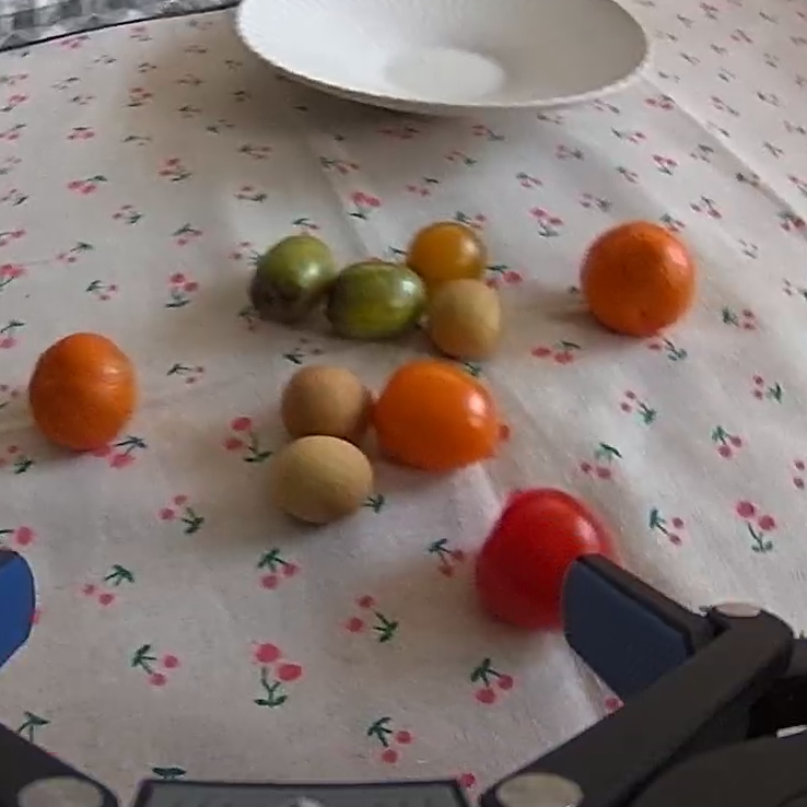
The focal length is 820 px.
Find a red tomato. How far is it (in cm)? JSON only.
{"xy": [537, 558], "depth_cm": 19.6}
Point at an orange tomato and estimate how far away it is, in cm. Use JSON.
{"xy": [433, 416], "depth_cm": 23.6}
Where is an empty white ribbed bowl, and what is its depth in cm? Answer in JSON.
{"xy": [442, 33], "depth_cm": 44.3}
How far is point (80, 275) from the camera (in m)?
0.323
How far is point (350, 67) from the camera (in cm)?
40.9
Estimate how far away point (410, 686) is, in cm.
20.0
